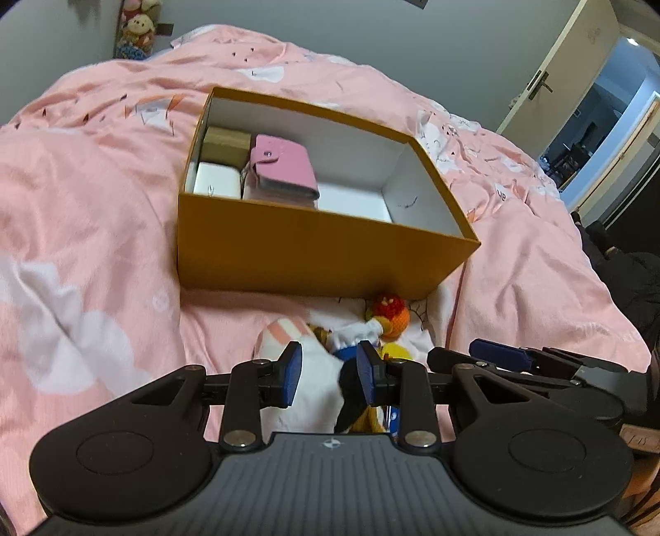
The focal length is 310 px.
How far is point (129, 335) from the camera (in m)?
0.172
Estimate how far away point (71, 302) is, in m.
0.144
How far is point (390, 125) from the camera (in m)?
0.532
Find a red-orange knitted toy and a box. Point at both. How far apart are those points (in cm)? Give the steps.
Red-orange knitted toy: at (388, 309), depth ≈ 31.9 cm
Box: at (388, 227), depth ≈ 25.3 cm
Gap across the image ≈ 7.6 cm
Depth gap = 31.9 − 25.3 = 6.6 cm
Total distance = √(gap across the image² + depth gap²) = √(7.6² + 6.6²) = 10.1 cm
